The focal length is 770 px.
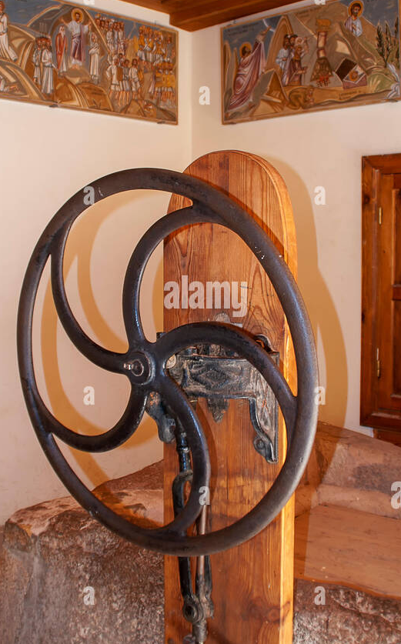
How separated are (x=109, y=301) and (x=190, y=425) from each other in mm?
3468

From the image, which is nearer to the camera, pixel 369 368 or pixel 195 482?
pixel 195 482

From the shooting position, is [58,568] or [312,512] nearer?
[58,568]

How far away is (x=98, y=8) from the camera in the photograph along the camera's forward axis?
4.62 m

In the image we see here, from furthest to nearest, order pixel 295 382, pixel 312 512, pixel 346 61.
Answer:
pixel 346 61 → pixel 312 512 → pixel 295 382

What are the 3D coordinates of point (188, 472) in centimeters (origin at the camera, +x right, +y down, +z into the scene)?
(-2, 28, 144)

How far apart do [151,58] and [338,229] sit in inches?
65.7

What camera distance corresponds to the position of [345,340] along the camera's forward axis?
4.54m

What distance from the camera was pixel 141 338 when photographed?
4.81 ft

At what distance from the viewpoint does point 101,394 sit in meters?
4.72

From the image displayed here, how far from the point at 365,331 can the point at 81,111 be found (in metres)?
2.11

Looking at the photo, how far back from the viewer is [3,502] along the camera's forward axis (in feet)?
13.9

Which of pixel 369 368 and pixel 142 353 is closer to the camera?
pixel 142 353

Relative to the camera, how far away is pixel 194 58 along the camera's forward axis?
5.28 meters

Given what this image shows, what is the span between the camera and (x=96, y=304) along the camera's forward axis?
4709mm

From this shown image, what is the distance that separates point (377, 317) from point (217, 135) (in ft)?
5.54

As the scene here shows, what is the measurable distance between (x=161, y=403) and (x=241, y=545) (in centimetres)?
37

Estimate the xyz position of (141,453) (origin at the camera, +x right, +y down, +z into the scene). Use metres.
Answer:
(-0.39, 0.86, 5.05)

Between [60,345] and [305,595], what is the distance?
2958 mm

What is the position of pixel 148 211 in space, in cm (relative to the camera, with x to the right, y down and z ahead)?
(-34, -72, 503)

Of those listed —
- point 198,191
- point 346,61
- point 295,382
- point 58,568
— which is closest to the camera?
point 198,191

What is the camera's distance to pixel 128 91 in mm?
4843

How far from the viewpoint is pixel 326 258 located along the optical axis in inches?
181
